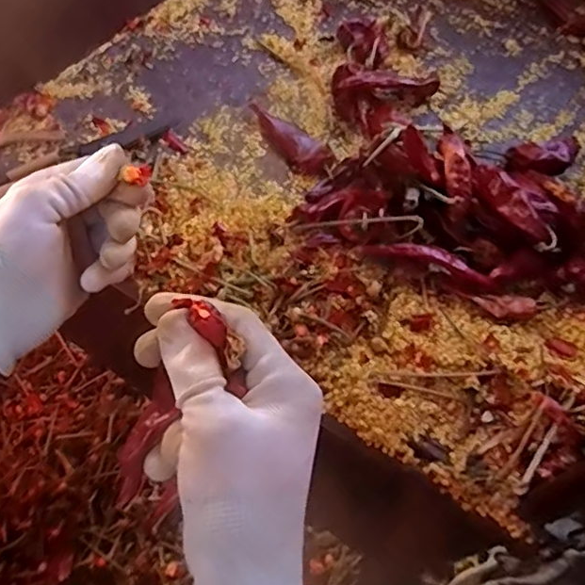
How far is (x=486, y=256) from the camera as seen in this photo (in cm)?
49.2

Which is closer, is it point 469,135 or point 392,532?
point 469,135

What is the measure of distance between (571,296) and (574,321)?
0.022 meters

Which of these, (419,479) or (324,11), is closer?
(324,11)

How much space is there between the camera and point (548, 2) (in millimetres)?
749

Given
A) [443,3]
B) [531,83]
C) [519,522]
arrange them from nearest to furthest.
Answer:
1. [519,522]
2. [531,83]
3. [443,3]

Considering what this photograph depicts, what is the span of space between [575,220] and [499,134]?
14.9cm

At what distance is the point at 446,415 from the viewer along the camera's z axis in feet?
1.398

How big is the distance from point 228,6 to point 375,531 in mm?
649

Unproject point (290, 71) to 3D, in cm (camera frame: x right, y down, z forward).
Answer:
(-0.3, -23.2, 60.7)

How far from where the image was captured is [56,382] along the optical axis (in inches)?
30.88

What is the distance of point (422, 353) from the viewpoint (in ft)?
1.442

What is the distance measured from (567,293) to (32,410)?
0.629 meters

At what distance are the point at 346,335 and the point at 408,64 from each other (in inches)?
13.94

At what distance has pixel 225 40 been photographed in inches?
24.40

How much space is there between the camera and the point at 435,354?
1.442 feet

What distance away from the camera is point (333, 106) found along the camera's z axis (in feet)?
1.913

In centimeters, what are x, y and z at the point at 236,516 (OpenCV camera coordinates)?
(-2.3, 8.8, 24.1)

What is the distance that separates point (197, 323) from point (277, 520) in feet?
0.285

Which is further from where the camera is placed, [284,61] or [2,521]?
[2,521]

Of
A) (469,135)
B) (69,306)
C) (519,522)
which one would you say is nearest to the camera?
(69,306)

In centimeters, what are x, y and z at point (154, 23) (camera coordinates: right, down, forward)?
(-15.2, -29.6, 61.1)

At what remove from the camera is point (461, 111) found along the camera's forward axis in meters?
0.610
